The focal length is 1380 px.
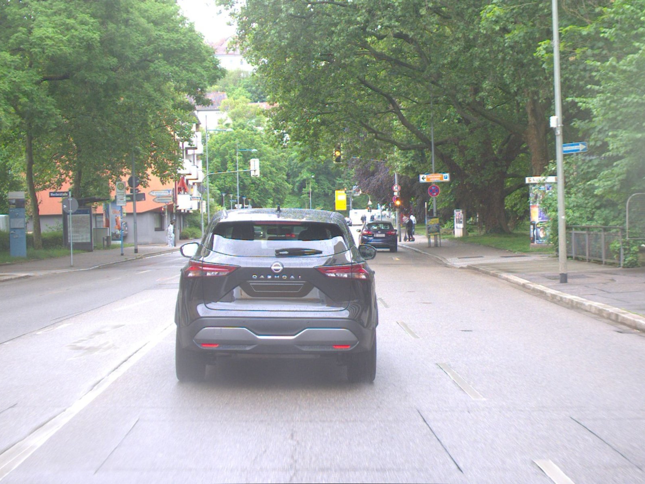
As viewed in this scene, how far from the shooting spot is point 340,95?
78.2 meters

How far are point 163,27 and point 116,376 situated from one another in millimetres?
36064

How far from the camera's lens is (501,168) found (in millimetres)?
68208

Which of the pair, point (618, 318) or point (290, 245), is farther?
point (618, 318)

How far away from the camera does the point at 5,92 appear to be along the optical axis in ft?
145

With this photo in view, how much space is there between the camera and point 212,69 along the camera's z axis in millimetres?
49800

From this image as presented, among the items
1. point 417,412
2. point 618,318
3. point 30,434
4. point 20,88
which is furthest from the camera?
point 20,88

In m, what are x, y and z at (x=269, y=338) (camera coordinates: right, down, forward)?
(-0.43, 0.79, 11.37)

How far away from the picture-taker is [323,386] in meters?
12.3

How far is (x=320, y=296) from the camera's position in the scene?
1150 centimetres

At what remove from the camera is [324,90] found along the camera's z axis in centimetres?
6739

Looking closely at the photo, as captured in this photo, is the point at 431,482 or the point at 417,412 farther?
the point at 417,412

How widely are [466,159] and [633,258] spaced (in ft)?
147

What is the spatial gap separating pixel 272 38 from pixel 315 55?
2324 mm

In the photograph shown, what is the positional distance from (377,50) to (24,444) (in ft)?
196

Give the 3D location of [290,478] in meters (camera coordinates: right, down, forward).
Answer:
(-0.19, 1.37, 8.07)

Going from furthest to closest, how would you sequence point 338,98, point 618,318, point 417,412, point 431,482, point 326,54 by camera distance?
1. point 338,98
2. point 326,54
3. point 618,318
4. point 417,412
5. point 431,482

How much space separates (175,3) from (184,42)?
2.13 m

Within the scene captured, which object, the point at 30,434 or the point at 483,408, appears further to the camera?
the point at 483,408

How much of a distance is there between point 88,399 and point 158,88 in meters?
46.7

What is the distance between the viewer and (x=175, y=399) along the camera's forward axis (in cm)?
1137

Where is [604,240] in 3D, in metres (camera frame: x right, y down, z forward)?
(7.59, -0.03, 37.24)

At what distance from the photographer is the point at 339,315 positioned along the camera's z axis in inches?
452
